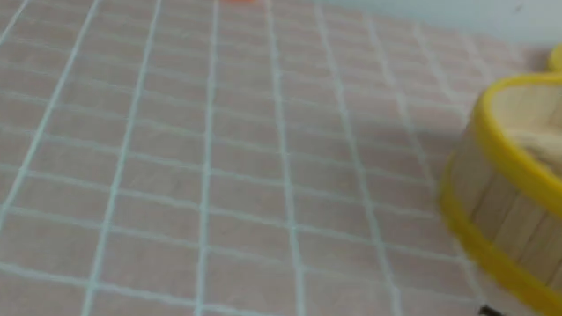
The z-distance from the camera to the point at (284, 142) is 49.8cm.
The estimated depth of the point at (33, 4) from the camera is 57.2cm.
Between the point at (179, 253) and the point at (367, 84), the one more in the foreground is the point at (179, 253).
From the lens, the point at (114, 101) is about 47.9cm away.
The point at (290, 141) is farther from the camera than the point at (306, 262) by 10.8cm.
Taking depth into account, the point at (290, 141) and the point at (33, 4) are 22.4cm apart.
